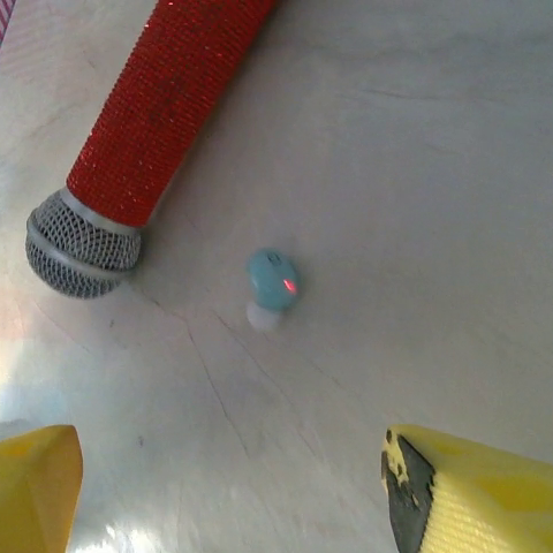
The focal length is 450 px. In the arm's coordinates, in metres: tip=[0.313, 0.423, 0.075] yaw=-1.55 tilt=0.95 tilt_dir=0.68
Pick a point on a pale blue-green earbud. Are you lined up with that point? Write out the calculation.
Pale blue-green earbud: pixel (273, 277)
Spot straight below the gripper: (359, 428)
Gap right in the image ≈ -0.020 m
Gap up in the image ≈ 0.048 m
Image right, in the arm's axes = (cos(yaw), sin(yaw)) = (cos(-1.55), sin(-1.55)) = (0.021, -1.000)
Image up, in the arm's axes = (-sin(yaw), cos(yaw)) = (1.000, 0.021)
Move = gap right × image right + gap up × image up = -0.020 × (0.021, -1.000) + 0.048 × (1.000, 0.021) = (0.048, 0.021) m
Target = tip + move = (0.313, 0.423) + (0.048, 0.021) = (0.361, 0.444) m
Length of the move = √(0.048² + 0.021²) = 0.052 m
Lined up (within 0.02 m)? 0.052 ≥ 0.02, so no
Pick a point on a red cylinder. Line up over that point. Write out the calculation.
Red cylinder: pixel (191, 46)
Spot straight below the gripper: (359, 428)
Gap right in the image ≈ -0.038 m
Gap up in the image ≈ 0.136 m
Image right, in the arm's axes = (cos(yaw), sin(yaw)) = (cos(-1.55), sin(-1.55)) = (0.021, -1.000)
Image up, in the arm's axes = (-sin(yaw), cos(yaw)) = (1.000, 0.021)
Move = gap right × image right + gap up × image up = -0.038 × (0.021, -1.000) + 0.136 × (1.000, 0.021) = (0.135, 0.041) m
Target = tip + move = (0.313, 0.423) + (0.135, 0.041) = (0.448, 0.464) m
Length of the move = √(0.135² + 0.041²) = 0.141 m
Lined up already (within 0.02 m)? 0.141 ≥ 0.02, so no
